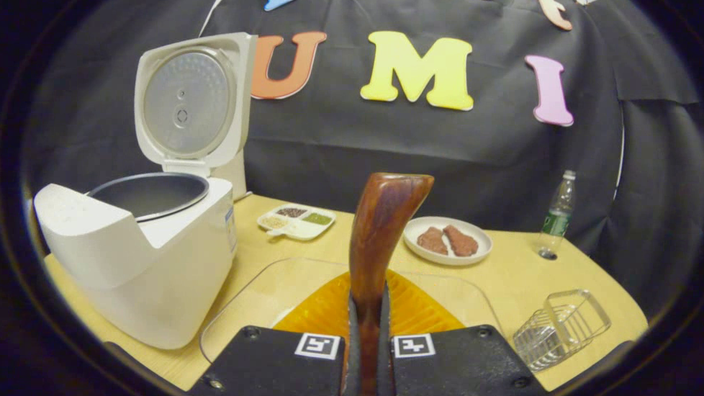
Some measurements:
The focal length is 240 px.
The nearer to the camera, of the dark wooden spoon seen at (383, 227) and the small divided seasoning dish seen at (296, 219), is the dark wooden spoon.
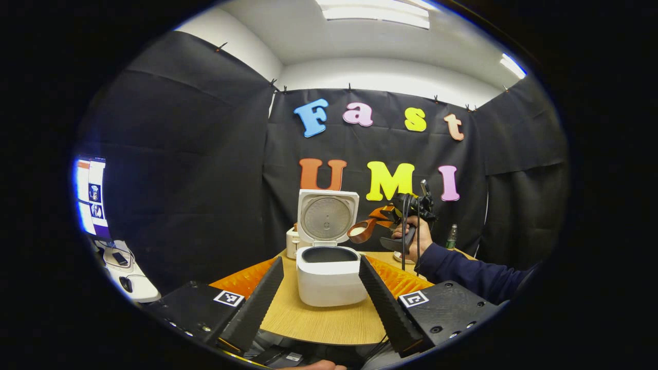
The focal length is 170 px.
The nearer to the camera, of pixel (195, 162) and pixel (417, 85), is pixel (195, 162).
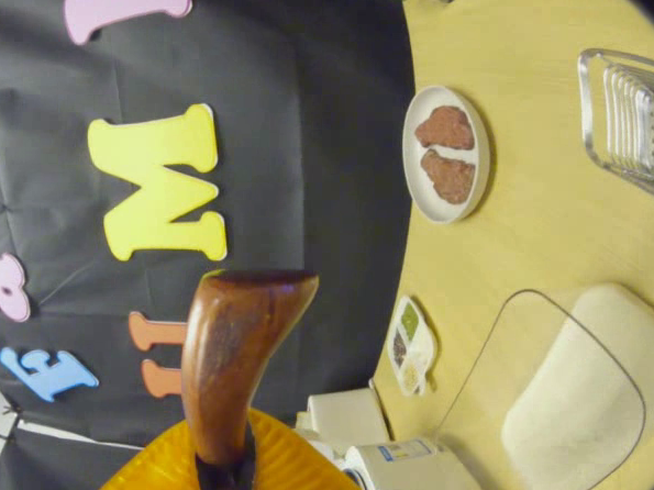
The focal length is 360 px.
The nearer to the camera, of the cooker seen at (425, 481) and the small packet seen at (411, 344), is the cooker.
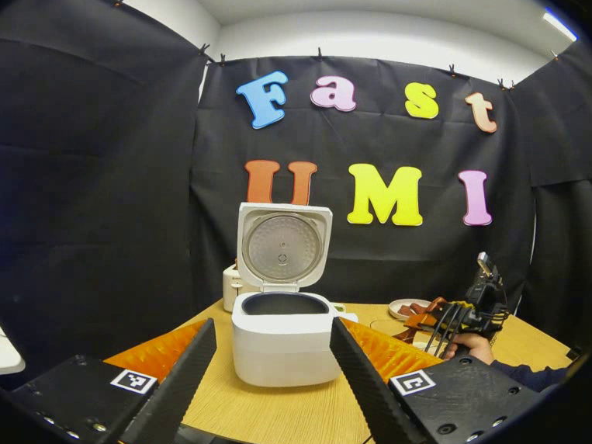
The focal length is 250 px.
The nearer to the camera, of pixel (91, 306) and pixel (298, 112), is pixel (91, 306).
